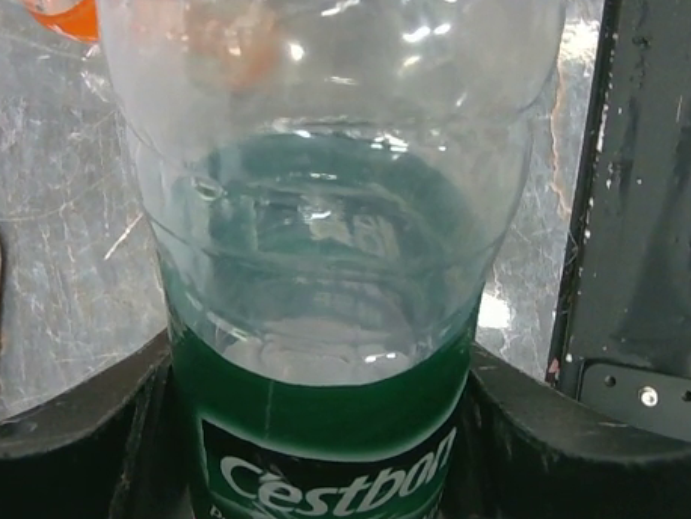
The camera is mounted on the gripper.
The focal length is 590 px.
[request] Is the spot at pixel (3, 433) in front of the spot at pixel (670, 415), as seen from the camera?
Options: Yes | No
[reply] Yes
[request] how far away is the spot at pixel (208, 454) from the camera in this shot
(Unit: inches) A rough figure will do.
[reply] 4 in.
[request] Okay, the spot at pixel (562, 273) versus the spot at pixel (546, 426): which one's closer to the camera?
Options: the spot at pixel (546, 426) | the spot at pixel (562, 273)
[reply] the spot at pixel (546, 426)
[request] Please give distance of the spot at pixel (562, 273) from the spot at pixel (304, 495).
Options: 12 in | 26 in | 55 in
[reply] 12 in
[request] Work out how far the spot at pixel (304, 495) is from the camera's viewpoint.
Options: 1 in | 3 in | 2 in
[reply] 3 in
[request] What distance is there between the spot at pixel (670, 415) and the spot at pixel (3, 433)?
Options: 14 in | 27 in | 52 in
[reply] 14 in
[request] I'd like the distance from the camera to the spot at pixel (174, 406).
Options: 2 in | 6 in | 3 in | 1 in
[reply] 3 in
